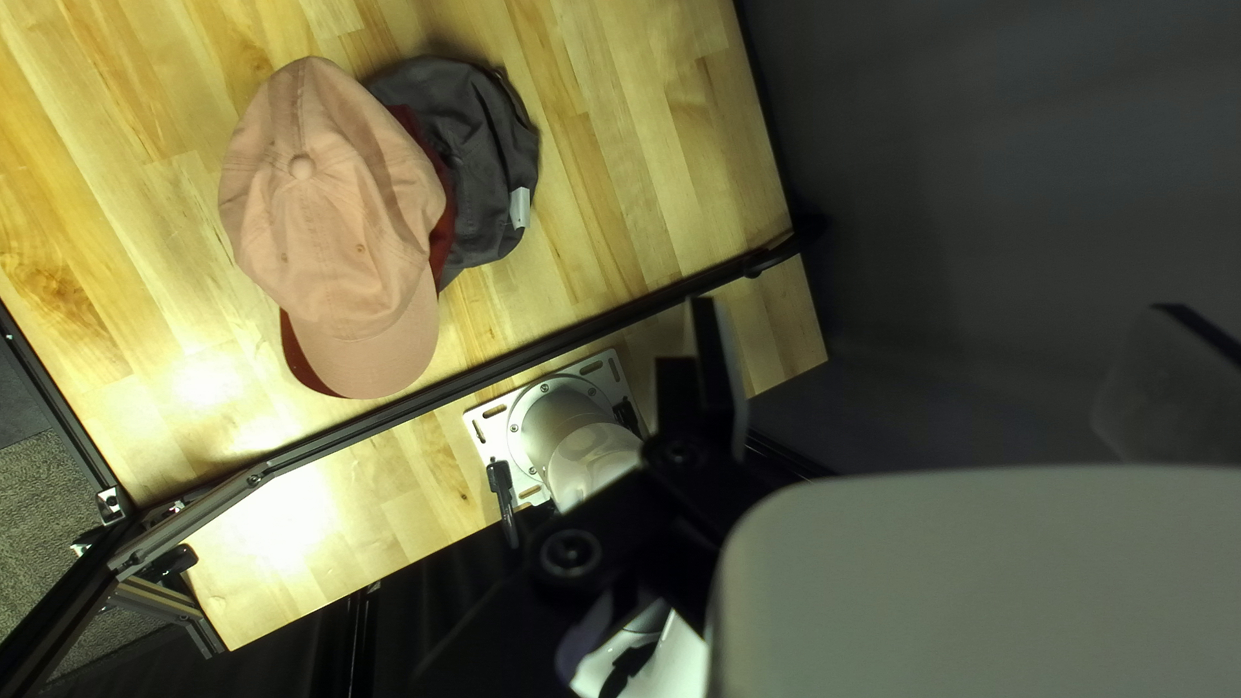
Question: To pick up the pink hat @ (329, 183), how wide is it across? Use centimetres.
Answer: 16.6 centimetres

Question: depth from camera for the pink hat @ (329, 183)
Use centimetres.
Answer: 52.2 centimetres

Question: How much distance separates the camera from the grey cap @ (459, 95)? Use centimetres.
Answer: 61.3 centimetres

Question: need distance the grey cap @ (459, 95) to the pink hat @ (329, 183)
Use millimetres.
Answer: 157 millimetres

